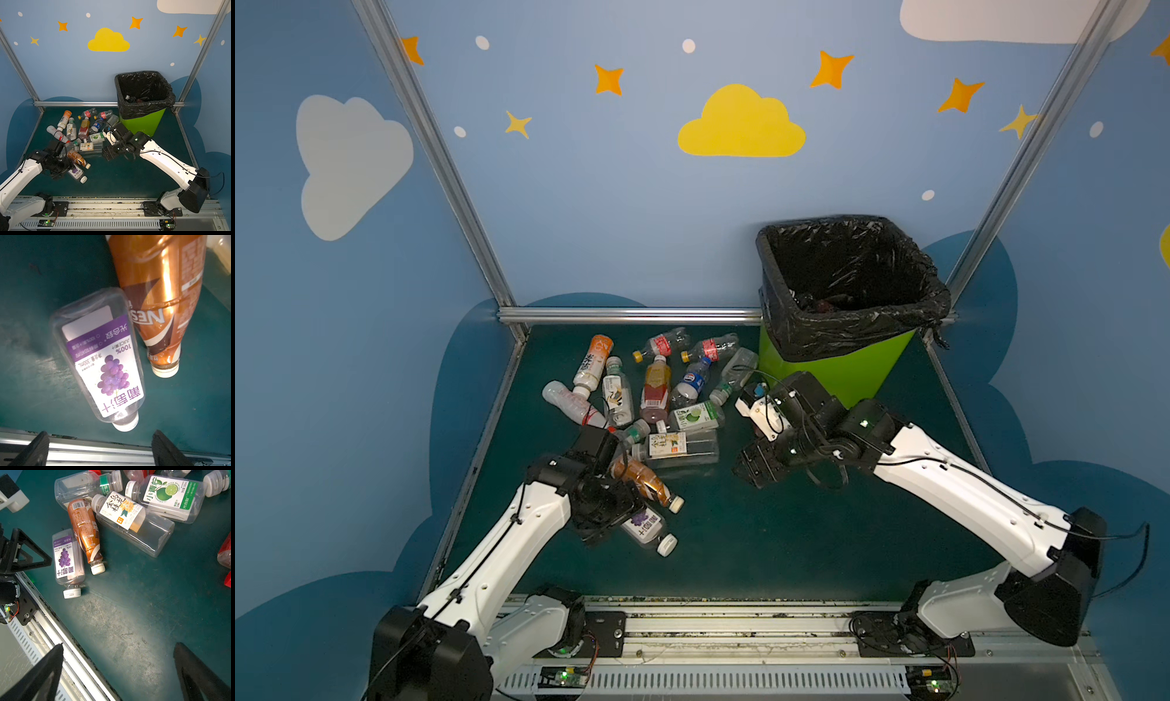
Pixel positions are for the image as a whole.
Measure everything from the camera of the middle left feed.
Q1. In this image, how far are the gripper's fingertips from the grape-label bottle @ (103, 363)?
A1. Looks like 0.052 metres.

